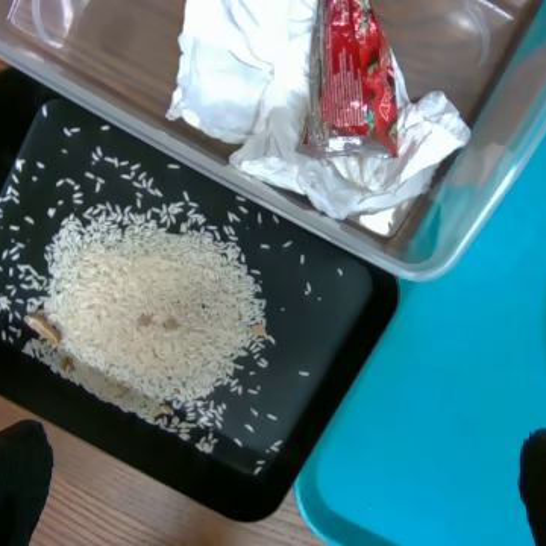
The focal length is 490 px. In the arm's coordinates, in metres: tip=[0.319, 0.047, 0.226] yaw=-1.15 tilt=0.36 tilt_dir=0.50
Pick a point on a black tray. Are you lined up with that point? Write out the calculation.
Black tray: at (217, 480)
Where the gripper would land: (298, 293)
Error right in the image ≈ -0.053 m
Error up in the image ≈ -0.126 m
Image right, in the arm's axes = (cos(yaw), sin(yaw)) = (cos(-1.15), sin(-1.15)) = (0.408, -0.913)
Image up, in the arm's axes = (-sin(yaw), cos(yaw)) = (0.913, 0.408)
Move = error right * image right + error up * image up = -0.053 * (0.408, -0.913) + (-0.126) * (0.913, 0.408) = (-0.137, -0.003) m
New position = tip + move = (0.319, 0.047) + (-0.137, -0.003) = (0.182, 0.044) m
Distance to move = sqrt((-0.137)^2 + (-0.003)^2) = 0.137 m
Lined up (within 0.02 m)? 0.137 >= 0.02, so no
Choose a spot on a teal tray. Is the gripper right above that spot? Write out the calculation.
Teal tray: at (466, 381)
Where the gripper would land: (298, 293)
Error right in the image ≈ 0.112 m
Error up in the image ≈ -0.058 m
Image right, in the arm's axes = (cos(yaw), sin(yaw)) = (cos(-1.15), sin(-1.15)) = (0.408, -0.913)
Image up, in the arm's axes = (-sin(yaw), cos(yaw)) = (0.913, 0.408)
Move = error right * image right + error up * image up = 0.112 * (0.408, -0.913) + (-0.058) * (0.913, 0.408) = (-0.007, -0.126) m
New position = tip + move = (0.319, 0.047) + (-0.007, -0.126) = (0.312, -0.079) m
Distance to move = sqrt((-0.007)^2 + (-0.126)^2) = 0.126 m
Lined up (within 0.02 m)? 0.126 >= 0.02, so no
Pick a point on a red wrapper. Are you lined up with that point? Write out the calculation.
Red wrapper: at (352, 123)
Where the gripper would land: (298, 293)
Error right in the image ≈ 0.029 m
Error up in the image ≈ 0.099 m
Image right, in the arm's axes = (cos(yaw), sin(yaw)) = (cos(-1.15), sin(-1.15)) = (0.408, -0.913)
Image up, in the arm's axes = (-sin(yaw), cos(yaw)) = (0.913, 0.408)
Move = error right * image right + error up * image up = 0.029 * (0.408, -0.913) + 0.099 * (0.913, 0.408) = (0.102, 0.014) m
New position = tip + move = (0.319, 0.047) + (0.102, 0.014) = (0.421, 0.061) m
Distance to move = sqrt(0.102^2 + 0.014^2) = 0.103 m
Lined up (within 0.02 m)? 0.103 >= 0.02, so no
